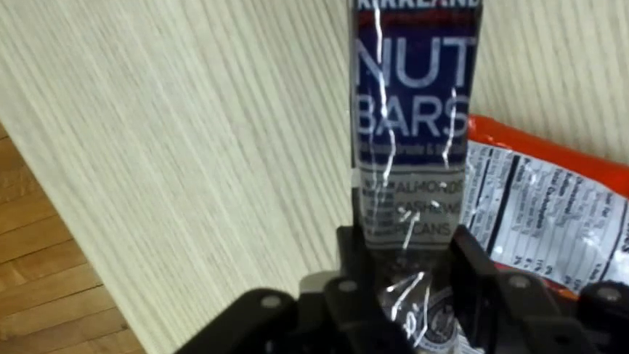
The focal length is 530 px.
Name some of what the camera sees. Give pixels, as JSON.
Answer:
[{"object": "clear-wrapped nut bar", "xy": [414, 94]}]

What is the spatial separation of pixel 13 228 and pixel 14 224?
0.011 metres

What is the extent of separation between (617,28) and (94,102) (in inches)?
8.46

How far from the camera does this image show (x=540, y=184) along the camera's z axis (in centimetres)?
19.6

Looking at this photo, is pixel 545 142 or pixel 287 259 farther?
pixel 287 259

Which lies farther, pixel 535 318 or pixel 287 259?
pixel 287 259

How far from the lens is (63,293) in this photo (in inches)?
44.63

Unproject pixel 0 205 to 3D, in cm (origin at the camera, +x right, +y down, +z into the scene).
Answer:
(-63.9, 5.8, 107.2)

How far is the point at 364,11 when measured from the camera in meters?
0.137

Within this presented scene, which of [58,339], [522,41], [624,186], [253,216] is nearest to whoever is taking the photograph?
[624,186]

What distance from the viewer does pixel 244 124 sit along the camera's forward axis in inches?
9.18

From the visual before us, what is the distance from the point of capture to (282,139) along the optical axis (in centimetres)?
23.4

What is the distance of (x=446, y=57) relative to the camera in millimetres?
138

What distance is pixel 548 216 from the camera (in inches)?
7.75

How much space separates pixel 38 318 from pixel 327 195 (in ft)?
3.791

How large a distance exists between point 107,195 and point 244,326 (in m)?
0.164

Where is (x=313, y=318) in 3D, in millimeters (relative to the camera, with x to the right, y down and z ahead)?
(0, 33, 123)

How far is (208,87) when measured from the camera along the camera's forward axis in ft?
0.751
